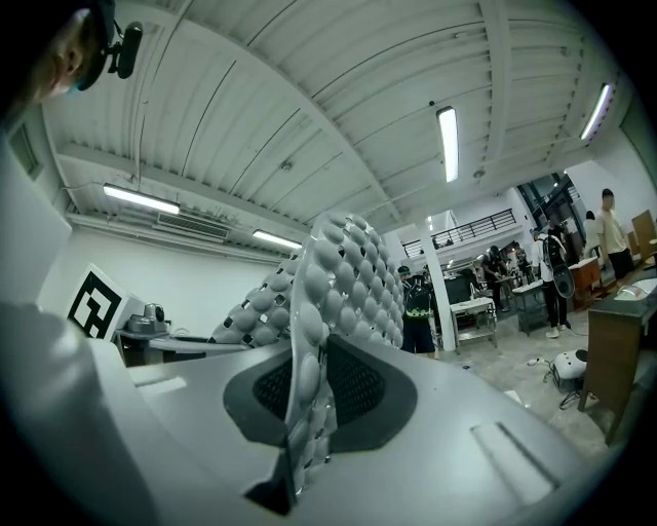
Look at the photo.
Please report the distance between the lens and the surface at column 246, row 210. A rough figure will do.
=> 246 centimeters.
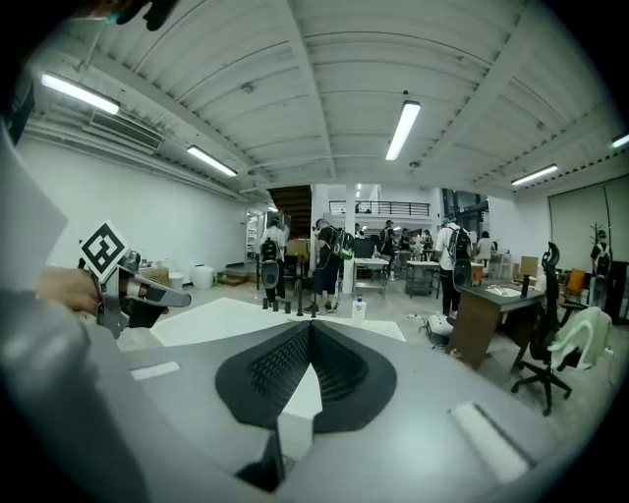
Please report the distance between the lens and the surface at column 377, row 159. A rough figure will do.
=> 269 centimeters.
